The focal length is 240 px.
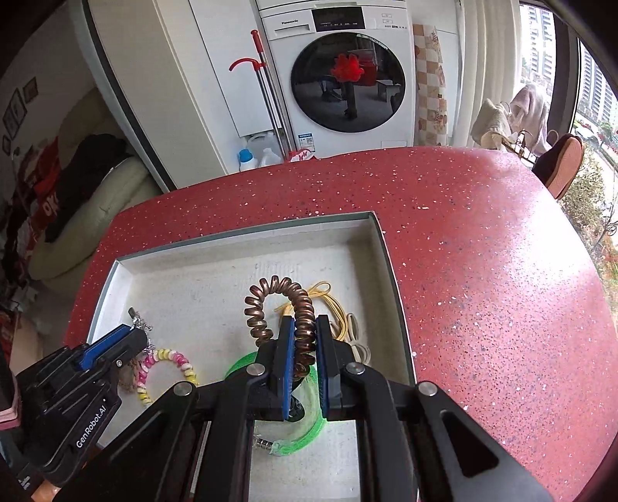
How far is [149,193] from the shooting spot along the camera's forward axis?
0.89 meters

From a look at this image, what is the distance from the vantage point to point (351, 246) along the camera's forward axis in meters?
0.20

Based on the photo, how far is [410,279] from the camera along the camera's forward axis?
0.18 meters

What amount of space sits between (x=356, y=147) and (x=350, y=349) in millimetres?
1149

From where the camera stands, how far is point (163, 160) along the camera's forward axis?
79.5cm

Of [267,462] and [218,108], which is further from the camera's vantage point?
[218,108]

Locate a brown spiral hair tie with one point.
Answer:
(270,299)

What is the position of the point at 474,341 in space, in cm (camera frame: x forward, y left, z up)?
(13.8, -12.9, -5.8)

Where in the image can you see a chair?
[560,166]

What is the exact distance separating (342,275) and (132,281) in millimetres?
249

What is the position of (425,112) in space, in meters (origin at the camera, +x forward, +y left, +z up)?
(0.877, -0.603, 0.740)

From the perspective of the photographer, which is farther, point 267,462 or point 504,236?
point 504,236

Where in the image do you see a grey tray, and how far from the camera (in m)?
[390,270], 0.148 m

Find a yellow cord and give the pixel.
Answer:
(332, 305)

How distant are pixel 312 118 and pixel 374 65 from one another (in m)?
0.38

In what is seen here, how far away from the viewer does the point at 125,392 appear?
0.16 meters

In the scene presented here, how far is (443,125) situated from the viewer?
895mm

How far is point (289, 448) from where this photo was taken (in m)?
0.11

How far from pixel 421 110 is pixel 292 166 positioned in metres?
1.03

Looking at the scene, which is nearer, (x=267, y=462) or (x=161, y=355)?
(x=267, y=462)

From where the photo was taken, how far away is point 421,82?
757 millimetres
